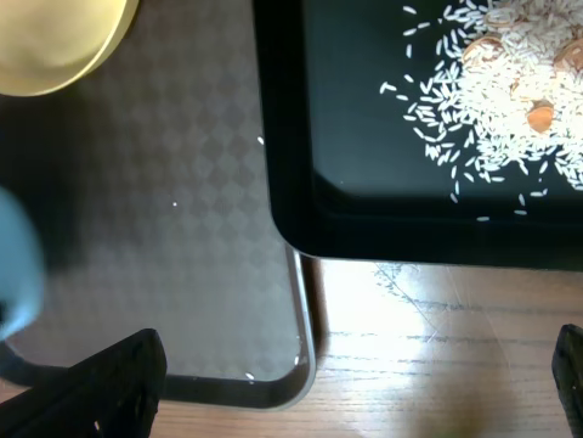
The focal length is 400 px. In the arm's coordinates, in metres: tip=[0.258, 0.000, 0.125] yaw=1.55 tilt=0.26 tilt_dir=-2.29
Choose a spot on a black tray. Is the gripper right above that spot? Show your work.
Black tray: pixel (361, 205)
Spot straight below the gripper: (401, 217)
Error right in the image ≈ -0.023 m
Error up in the image ≈ 0.007 m
Image right, in the arm's axes = (cos(yaw), sin(yaw)) = (cos(1.55), sin(1.55)) = (0.021, 1.000)
Image up, in the arm's axes = (-sin(yaw), cos(yaw)) = (-1.000, 0.021)
Move = error right * image right + error up * image up = -0.023 * (0.021, 1.000) + 0.007 * (-1.000, 0.021) = (-0.007, -0.023) m
Target = tip + move = (0.258, 0.000) + (-0.007, -0.023) = (0.251, -0.023) m
Length of the move = sqrt((-0.007)^2 + (-0.023)^2) = 0.024 m
Lined up (within 0.02 m)? 0.024 >= 0.02, so no
